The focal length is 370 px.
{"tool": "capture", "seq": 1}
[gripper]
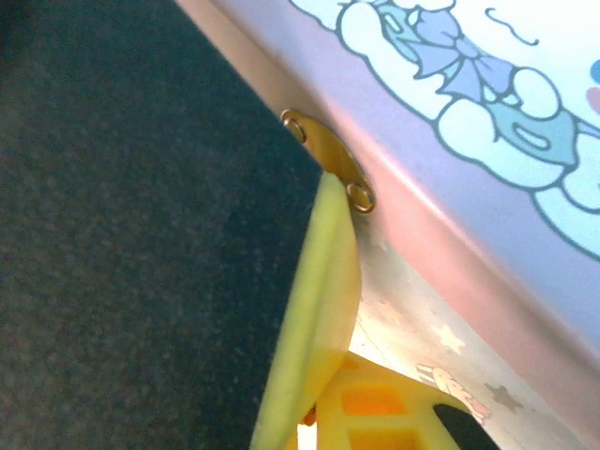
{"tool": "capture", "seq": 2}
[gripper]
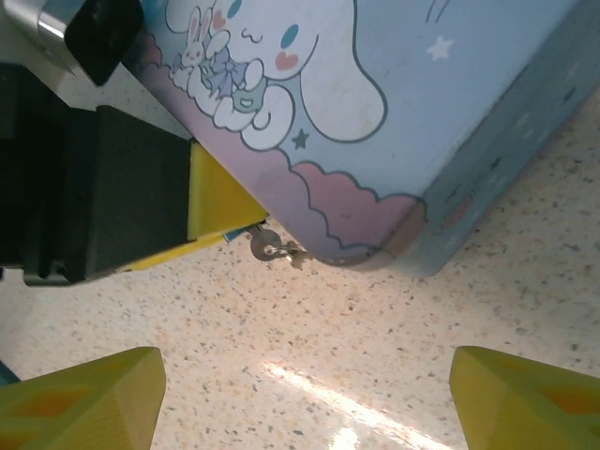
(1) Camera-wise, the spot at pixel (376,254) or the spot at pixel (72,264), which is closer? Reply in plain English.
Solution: Comparing the spot at pixel (376,254) and the spot at pixel (72,264), the smaller distance from the camera belongs to the spot at pixel (376,254).
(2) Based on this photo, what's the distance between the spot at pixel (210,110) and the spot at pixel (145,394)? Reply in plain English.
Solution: The estimated distance from the spot at pixel (145,394) to the spot at pixel (210,110) is 89mm.
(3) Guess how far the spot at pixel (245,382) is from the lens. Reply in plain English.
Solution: The spot at pixel (245,382) has a depth from the camera of 211mm.
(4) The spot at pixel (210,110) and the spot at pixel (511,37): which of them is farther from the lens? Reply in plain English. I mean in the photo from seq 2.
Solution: Of the spot at pixel (210,110) and the spot at pixel (511,37), the more distant from the viewpoint is the spot at pixel (210,110).
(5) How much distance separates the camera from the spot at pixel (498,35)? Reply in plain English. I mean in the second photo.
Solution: The camera sees the spot at pixel (498,35) at a depth of 76mm.
